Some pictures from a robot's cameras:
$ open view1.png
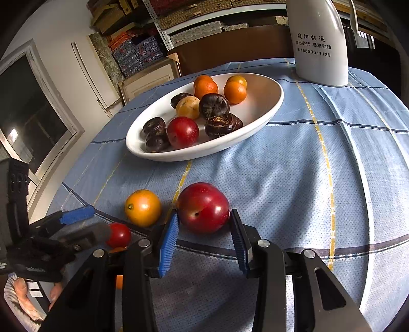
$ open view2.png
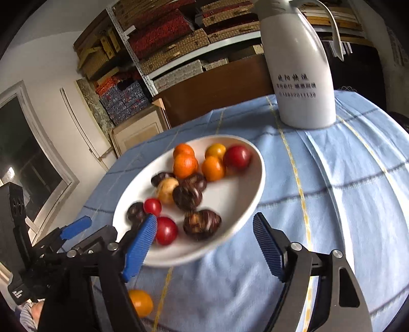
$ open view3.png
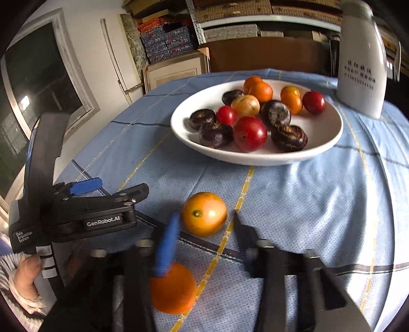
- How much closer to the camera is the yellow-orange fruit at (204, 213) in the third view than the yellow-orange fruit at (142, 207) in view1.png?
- 0.8 inches
